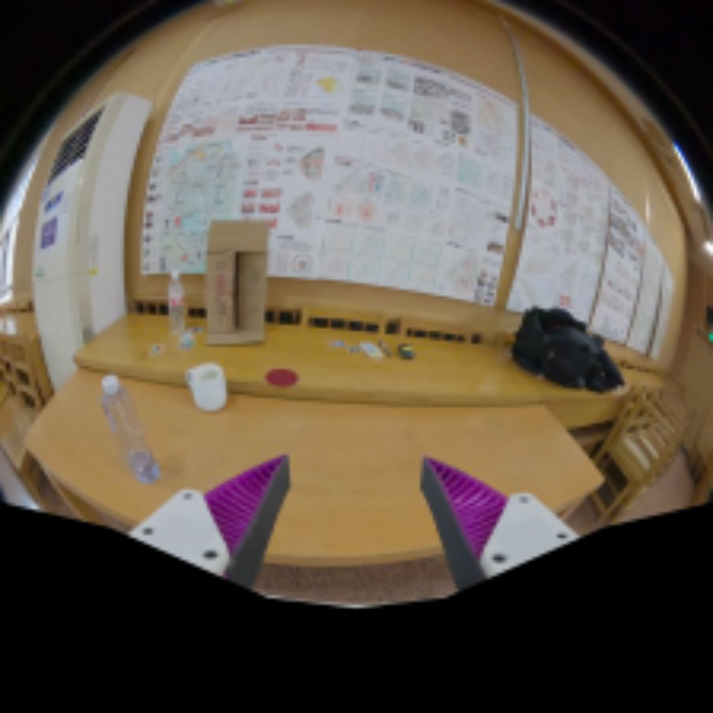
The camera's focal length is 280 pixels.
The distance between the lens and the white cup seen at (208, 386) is 593 mm.
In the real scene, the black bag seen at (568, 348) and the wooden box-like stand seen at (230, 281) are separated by 1329 mm, point to point.
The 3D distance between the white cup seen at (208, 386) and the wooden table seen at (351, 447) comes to 369 mm.
